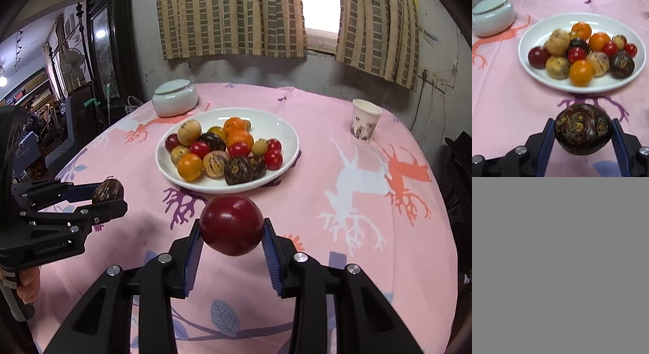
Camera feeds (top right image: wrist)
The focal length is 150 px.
### How wide do my fingers need to spread to hold the dark brown mottled round fruit at [583, 129]? [mm] Roughly is fine.
41mm

### What distance separates the dark brown mottled round fruit at [583, 129] from the camera? [mm] Roughly is fine.
103mm

### If I'm looking through this camera, how far away is the white oval plate at [532, 71]? [mm] Roughly is fine.
249mm

